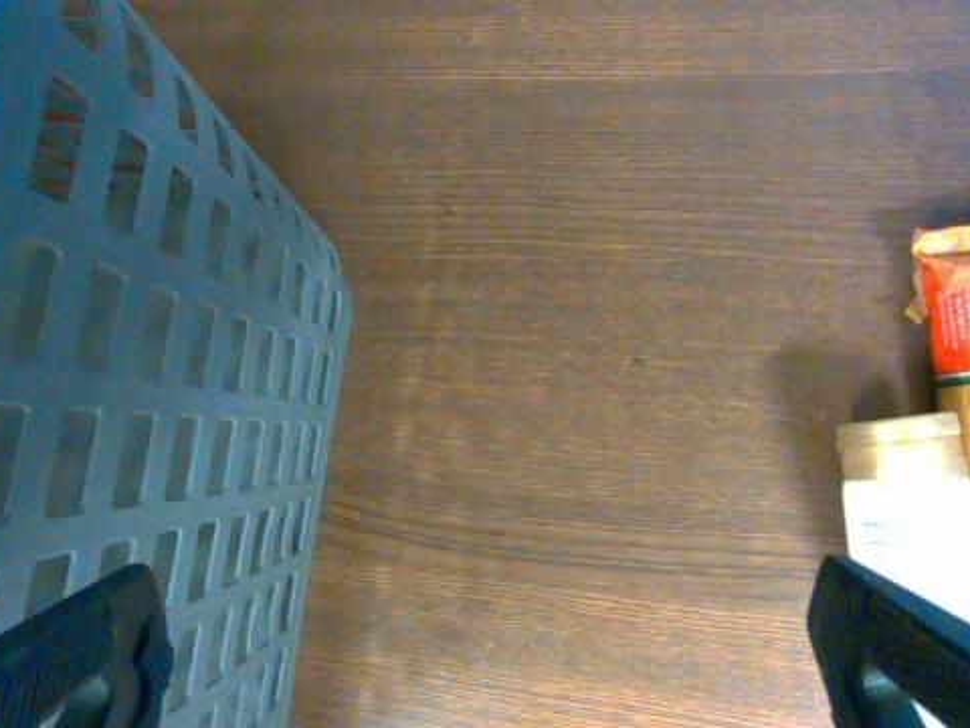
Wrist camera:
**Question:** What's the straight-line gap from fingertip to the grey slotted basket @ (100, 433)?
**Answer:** about 12.7 centimeters

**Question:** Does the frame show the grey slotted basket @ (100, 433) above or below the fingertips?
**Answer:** above

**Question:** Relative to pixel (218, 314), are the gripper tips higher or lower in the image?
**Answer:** lower

